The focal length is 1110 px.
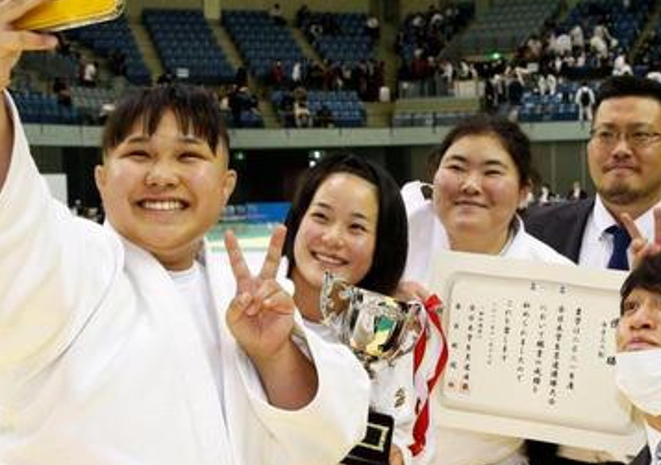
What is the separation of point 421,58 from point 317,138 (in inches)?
154

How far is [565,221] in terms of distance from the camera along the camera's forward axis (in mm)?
2889

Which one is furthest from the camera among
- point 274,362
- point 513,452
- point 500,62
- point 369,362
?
point 500,62

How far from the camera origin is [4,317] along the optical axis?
153cm

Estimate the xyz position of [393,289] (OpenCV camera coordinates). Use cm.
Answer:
(14, 12, 239)

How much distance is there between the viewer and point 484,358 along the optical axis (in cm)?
237

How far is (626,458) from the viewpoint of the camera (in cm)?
228

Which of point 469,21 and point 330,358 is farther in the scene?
point 469,21

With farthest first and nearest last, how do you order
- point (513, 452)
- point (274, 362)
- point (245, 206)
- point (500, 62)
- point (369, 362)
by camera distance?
point (500, 62) > point (245, 206) > point (513, 452) > point (369, 362) > point (274, 362)

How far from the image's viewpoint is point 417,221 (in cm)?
271

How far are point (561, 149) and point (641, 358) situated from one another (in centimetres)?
2083

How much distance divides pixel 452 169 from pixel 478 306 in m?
0.34

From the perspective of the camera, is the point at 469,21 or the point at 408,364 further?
the point at 469,21

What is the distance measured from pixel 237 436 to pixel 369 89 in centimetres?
2505

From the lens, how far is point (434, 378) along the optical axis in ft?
7.86

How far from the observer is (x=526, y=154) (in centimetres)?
259

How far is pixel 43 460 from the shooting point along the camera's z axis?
1615 millimetres

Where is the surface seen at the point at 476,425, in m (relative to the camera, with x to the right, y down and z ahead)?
(0.31, 0.41, 2.34)

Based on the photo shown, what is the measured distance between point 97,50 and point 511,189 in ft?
79.6

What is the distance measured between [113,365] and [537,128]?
68.4 ft

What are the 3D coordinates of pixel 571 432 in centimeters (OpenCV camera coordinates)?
(51, 42, 228)

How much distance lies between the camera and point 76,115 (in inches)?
860

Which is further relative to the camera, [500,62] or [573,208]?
[500,62]
